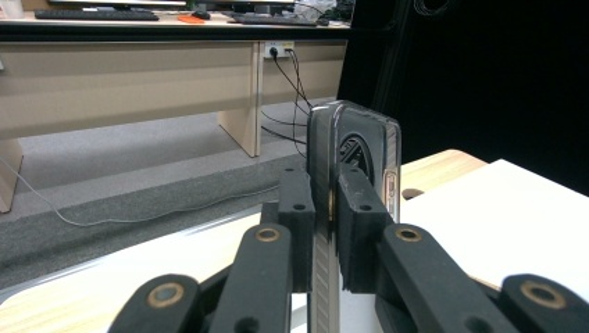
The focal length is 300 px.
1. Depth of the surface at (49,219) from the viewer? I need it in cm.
about 124.8 centimetres
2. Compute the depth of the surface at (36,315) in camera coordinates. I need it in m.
about 0.285 metres
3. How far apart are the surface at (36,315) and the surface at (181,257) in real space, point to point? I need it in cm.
about 13.7 centimetres
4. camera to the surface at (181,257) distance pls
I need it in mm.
about 358 millimetres
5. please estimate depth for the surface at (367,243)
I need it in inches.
about 3.1 inches
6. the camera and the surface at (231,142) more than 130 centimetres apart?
yes
